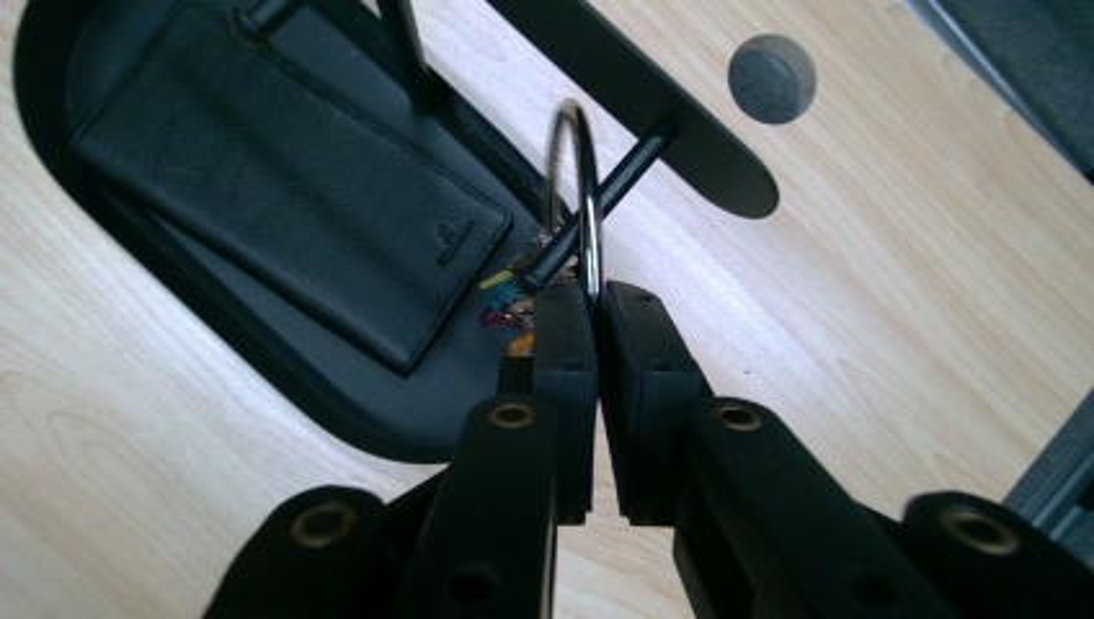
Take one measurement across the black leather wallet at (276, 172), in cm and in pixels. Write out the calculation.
Actual size ≈ 18.4 cm
Opposite edges: (128, 69), (456, 298)
Size in the image = √((456 − 128)² + (298 − 69)²) = 400 px
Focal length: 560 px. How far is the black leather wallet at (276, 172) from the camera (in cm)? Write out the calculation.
Depth = focal length × actual size ÷ size in the image = 560 × 18.4 ÷ 400 = 25.8 cm
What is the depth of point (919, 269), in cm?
30.7
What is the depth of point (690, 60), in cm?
30.0
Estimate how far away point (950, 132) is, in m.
0.31
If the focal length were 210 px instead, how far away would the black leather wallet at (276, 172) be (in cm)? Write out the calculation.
Depth = focal length × actual size ÷ size in the image = 210 × 18.4 ÷ 400 = 9.7 cm
